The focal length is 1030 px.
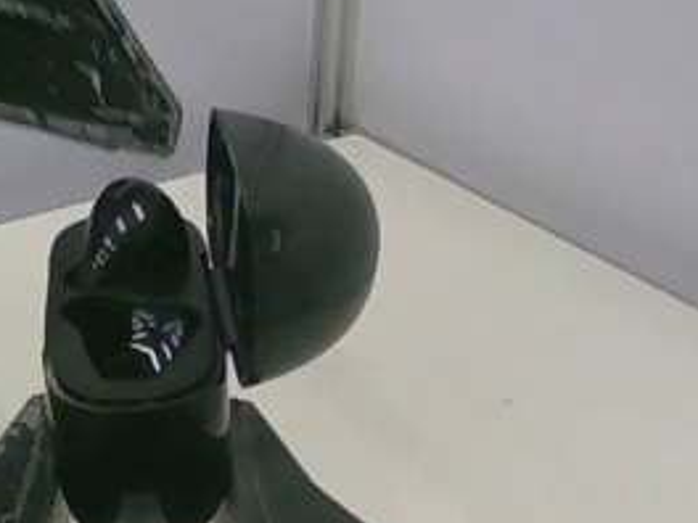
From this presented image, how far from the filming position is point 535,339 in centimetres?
65.5

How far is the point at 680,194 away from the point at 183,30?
40.7 centimetres

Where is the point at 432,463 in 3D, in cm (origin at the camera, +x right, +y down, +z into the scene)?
(4.1, 10.4, 54.1)

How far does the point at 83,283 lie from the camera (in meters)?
0.120

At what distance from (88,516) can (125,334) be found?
2.2 centimetres

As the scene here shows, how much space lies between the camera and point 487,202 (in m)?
0.815

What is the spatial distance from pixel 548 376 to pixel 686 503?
0.369 feet

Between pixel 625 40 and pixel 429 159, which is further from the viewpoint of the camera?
pixel 429 159

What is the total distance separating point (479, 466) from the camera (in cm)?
54.3

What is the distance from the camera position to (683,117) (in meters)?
0.710

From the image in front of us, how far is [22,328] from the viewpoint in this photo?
0.613m

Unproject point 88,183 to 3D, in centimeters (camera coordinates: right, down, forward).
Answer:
(-22.4, -6.7, 86.5)

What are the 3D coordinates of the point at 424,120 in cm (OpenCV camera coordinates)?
(5.9, -11.8, 89.6)

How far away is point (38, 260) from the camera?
2.264ft

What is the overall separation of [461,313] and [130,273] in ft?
1.841

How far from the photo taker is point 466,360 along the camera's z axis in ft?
2.060

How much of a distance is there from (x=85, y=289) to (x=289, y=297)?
1.10 inches

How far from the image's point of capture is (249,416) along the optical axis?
0.140m

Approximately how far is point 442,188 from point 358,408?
0.297 m
